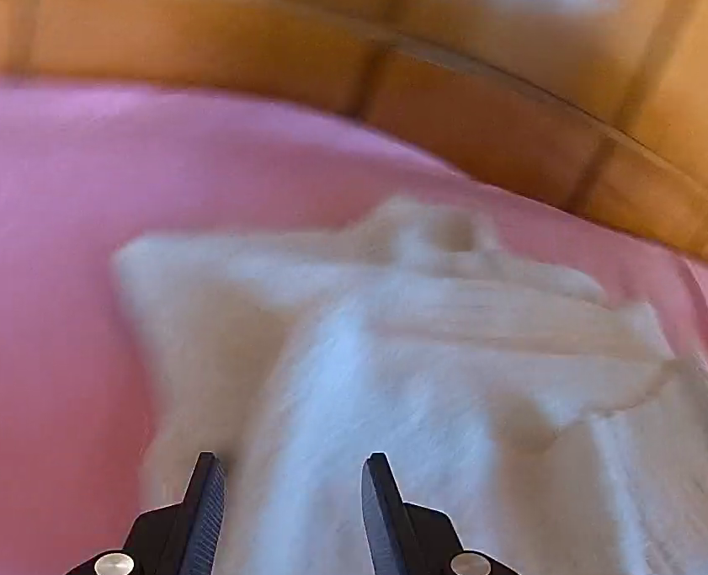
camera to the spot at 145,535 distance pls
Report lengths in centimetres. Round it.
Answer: Roughly 8 centimetres.
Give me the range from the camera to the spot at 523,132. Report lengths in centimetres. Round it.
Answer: Roughly 68 centimetres.
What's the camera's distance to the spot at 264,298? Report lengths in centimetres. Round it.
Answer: Roughly 28 centimetres.
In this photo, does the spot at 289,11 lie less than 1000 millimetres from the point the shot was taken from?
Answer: Yes.
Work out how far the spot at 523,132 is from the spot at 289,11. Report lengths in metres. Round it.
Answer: Roughly 0.35 metres.
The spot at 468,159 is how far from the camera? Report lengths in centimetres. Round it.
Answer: Roughly 69 centimetres.
